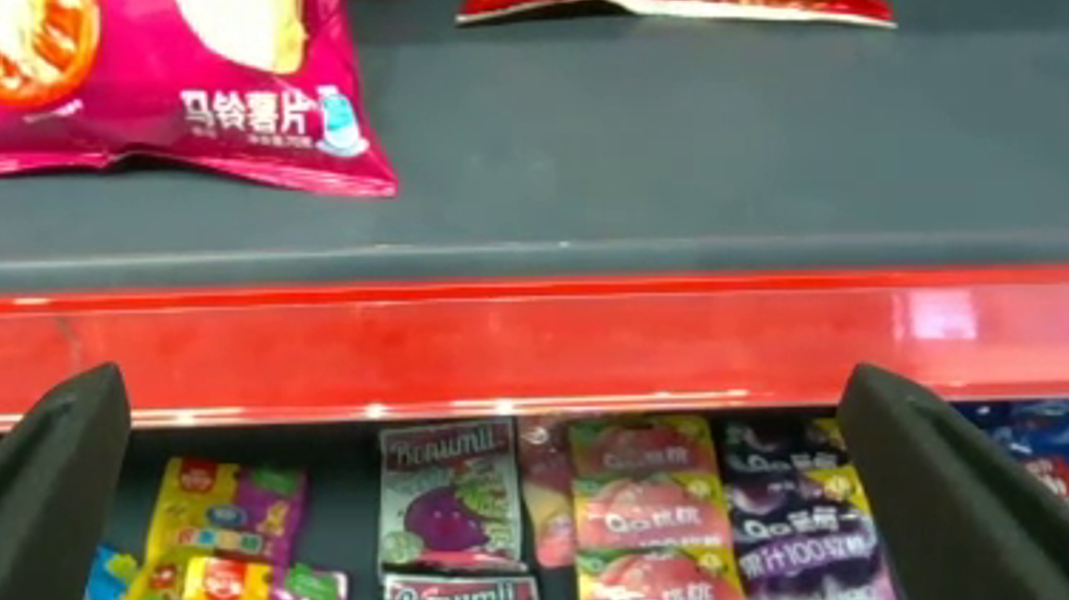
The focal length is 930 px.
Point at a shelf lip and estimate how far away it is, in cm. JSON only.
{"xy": [348, 351], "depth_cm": 26.5}
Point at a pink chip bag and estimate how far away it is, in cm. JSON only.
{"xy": [132, 32], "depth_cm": 26.1}
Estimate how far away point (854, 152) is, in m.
0.307
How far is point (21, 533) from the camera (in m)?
0.093
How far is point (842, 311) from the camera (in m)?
0.267
